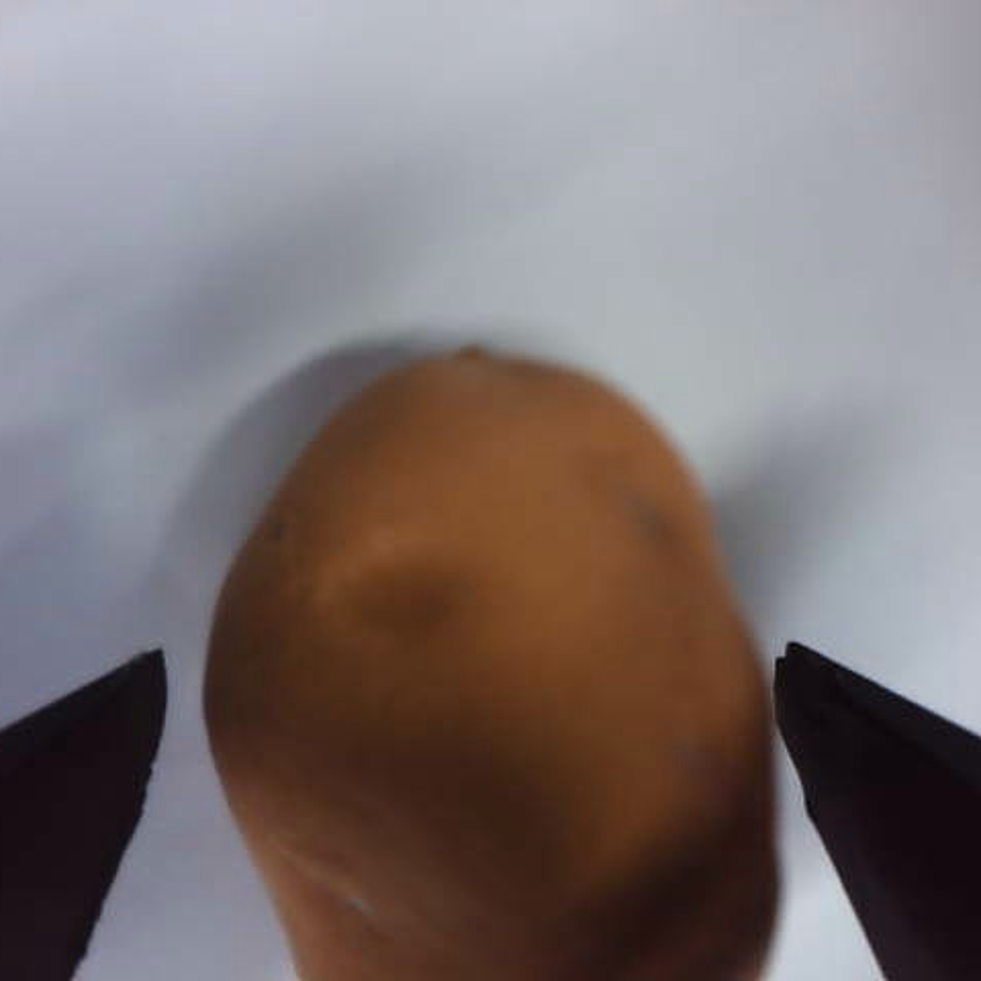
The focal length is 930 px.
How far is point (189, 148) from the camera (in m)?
0.17
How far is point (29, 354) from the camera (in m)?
0.16
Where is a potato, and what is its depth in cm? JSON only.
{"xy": [491, 677], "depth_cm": 11.1}
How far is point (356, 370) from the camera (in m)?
0.17
